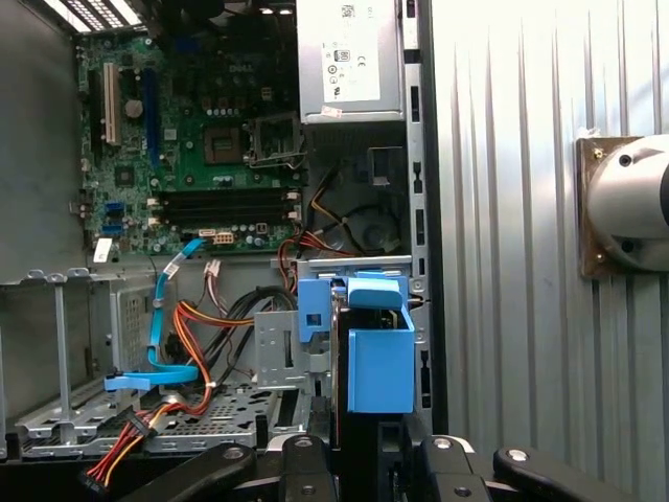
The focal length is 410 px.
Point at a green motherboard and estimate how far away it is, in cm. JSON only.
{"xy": [191, 140], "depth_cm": 45.3}
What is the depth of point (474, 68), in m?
0.473
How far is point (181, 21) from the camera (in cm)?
38.6
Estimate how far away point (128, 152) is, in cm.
45.1
